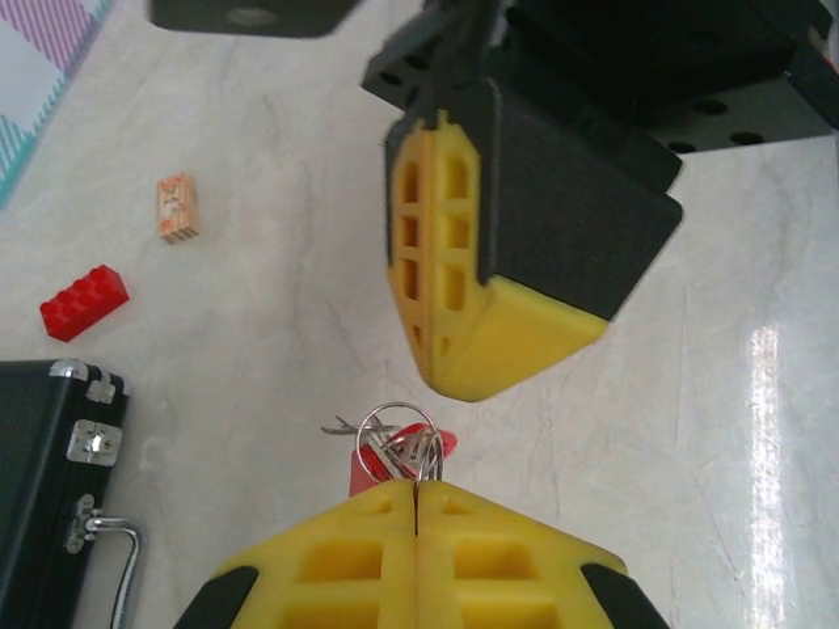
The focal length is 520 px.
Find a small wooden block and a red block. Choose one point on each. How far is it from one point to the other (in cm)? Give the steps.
Small wooden block: pixel (176, 190), depth ≈ 44.3 cm
Red block: pixel (95, 295), depth ≈ 41.4 cm
Offset in the image plane ≈ 10.6 cm
Depth offset = 44.3 − 41.4 = 2.9 cm
Straight-line distance = √(offset in the image plane² + depth offset²) = √(10.6² + 2.9²) = 11.0 cm
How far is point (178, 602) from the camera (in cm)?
32.8
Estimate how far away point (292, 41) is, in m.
0.505
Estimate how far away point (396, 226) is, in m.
0.134
